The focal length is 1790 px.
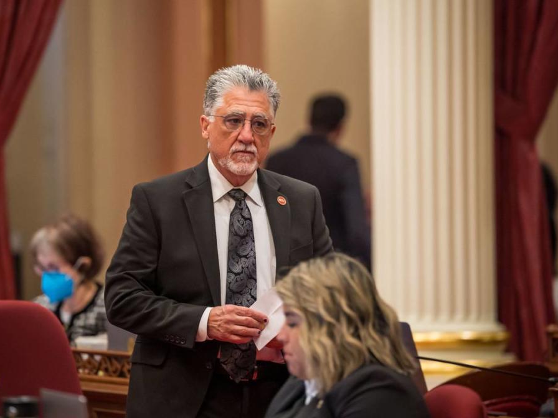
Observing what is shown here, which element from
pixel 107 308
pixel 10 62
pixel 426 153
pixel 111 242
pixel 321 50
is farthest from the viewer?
pixel 321 50

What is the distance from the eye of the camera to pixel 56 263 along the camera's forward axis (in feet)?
26.9

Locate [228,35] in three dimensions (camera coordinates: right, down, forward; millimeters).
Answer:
(-342, -1184, 12202)

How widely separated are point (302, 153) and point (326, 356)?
599cm

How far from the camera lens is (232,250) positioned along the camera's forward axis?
4772 millimetres

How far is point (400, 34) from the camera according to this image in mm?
8428

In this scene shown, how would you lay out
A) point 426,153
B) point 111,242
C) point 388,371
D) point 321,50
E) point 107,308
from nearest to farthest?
point 388,371, point 107,308, point 426,153, point 111,242, point 321,50

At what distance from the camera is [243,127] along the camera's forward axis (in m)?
4.76

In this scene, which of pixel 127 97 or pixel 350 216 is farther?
pixel 127 97

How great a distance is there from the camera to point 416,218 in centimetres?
842

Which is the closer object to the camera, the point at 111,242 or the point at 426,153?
the point at 426,153

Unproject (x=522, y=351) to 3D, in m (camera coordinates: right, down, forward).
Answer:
(1.37, 0.80, 10.06)

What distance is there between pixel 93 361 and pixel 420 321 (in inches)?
83.5

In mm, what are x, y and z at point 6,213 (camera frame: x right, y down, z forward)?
(-1486, 22, 9751)

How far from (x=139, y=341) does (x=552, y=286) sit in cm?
578

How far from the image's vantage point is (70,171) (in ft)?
41.4

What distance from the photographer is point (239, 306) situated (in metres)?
4.50

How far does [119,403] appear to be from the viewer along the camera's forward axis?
21.5 feet

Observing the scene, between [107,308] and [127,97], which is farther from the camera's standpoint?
[127,97]

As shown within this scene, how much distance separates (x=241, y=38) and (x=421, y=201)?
4090 millimetres

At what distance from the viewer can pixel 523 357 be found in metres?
9.99

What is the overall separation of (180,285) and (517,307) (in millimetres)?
5614

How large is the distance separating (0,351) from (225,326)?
1.28m
